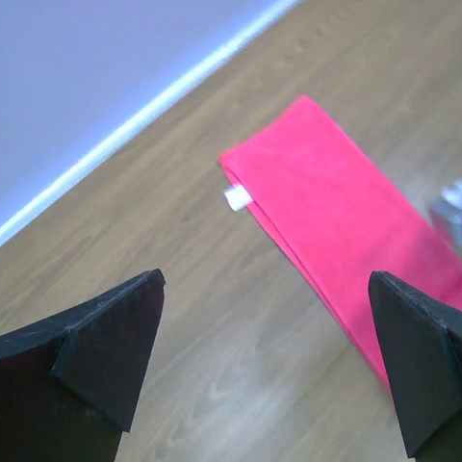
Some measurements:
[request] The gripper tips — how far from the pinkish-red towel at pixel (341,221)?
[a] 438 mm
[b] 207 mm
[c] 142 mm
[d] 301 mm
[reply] [d] 301 mm
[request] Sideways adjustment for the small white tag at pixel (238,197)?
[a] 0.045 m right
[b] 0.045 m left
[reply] [b] 0.045 m left
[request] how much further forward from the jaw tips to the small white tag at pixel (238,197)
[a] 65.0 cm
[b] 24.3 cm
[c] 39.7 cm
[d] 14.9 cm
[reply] [b] 24.3 cm
